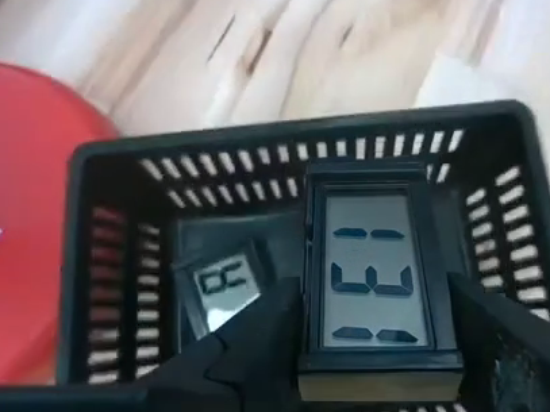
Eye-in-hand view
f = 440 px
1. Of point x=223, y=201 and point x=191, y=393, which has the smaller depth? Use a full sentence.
Checking point x=223, y=201 against point x=191, y=393, the one with less depth is point x=191, y=393.
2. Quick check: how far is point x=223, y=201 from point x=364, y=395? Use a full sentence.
The direct distance between point x=223, y=201 and point x=364, y=395 works out to 11.3 centimetres.
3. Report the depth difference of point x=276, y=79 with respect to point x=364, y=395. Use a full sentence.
The offset in depth of point x=276, y=79 relative to point x=364, y=395 is 12.9 centimetres.
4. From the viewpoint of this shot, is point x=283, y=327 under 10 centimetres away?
Yes
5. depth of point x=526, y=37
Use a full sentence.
In this image, the depth of point x=526, y=37 is roughly 20.1 centimetres.
